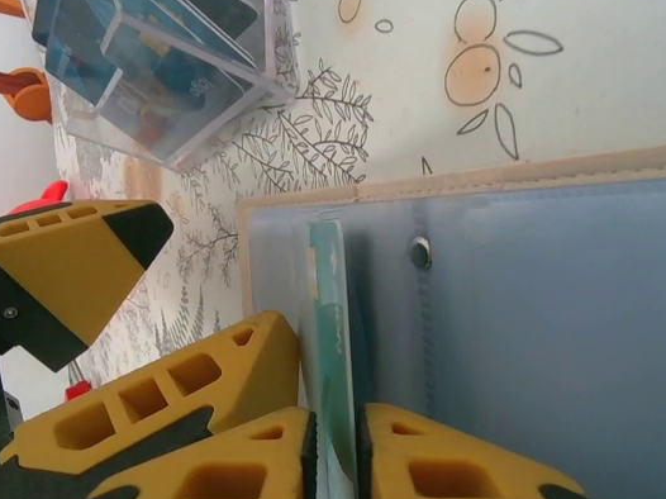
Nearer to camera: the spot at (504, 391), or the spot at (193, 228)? the spot at (504, 391)
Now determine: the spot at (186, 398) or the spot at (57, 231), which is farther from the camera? the spot at (57, 231)
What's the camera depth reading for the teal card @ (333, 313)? 3.8 inches
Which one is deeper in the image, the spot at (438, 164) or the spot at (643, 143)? the spot at (438, 164)
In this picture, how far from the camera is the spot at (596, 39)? 2.9 inches
